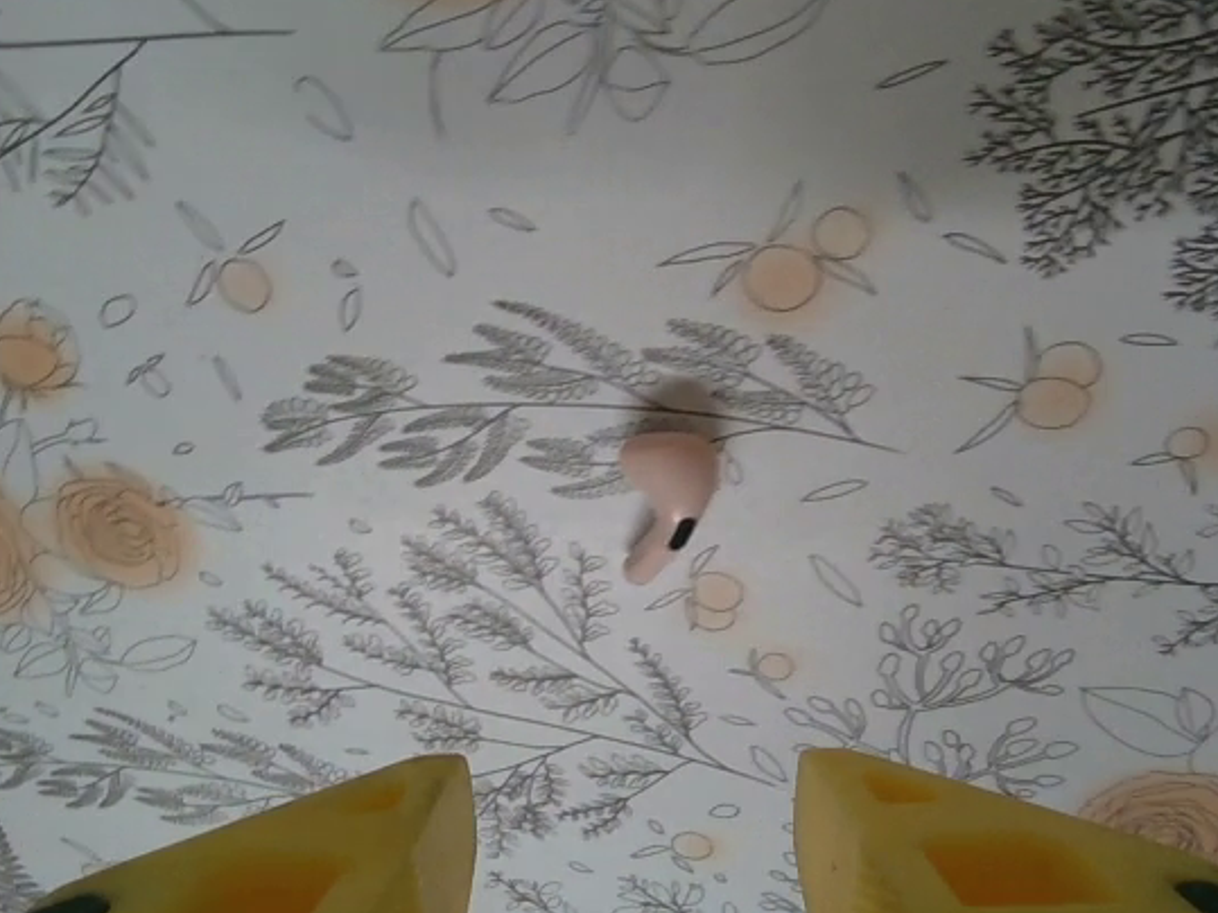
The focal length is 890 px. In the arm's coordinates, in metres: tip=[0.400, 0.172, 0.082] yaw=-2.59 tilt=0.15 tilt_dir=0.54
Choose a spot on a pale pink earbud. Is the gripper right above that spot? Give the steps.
Pale pink earbud: at (670, 466)
Where the gripper would land: (683, 501)
Error right in the picture ~ -0.002 m
Error up in the picture ~ 0.007 m
Picture right, in the arm's axes = (cos(yaw), sin(yaw)) = (cos(-2.59), sin(-2.59)) = (-0.852, -0.524)
Picture up, in the arm's axes = (-sin(yaw), cos(yaw)) = (0.524, -0.852)
Move = error right * picture right + error up * picture up = -0.002 * (-0.852, -0.524) + 0.007 * (0.524, -0.852) = (0.005, -0.005) m
Target = tip + move = (0.400, 0.172) + (0.005, -0.005) = (0.405, 0.167) m
Distance to move = sqrt(0.005**2 + (-0.005)**2) = 0.007 m
Lined up (within 0.02 m)? 0.007 < 0.02, so yes
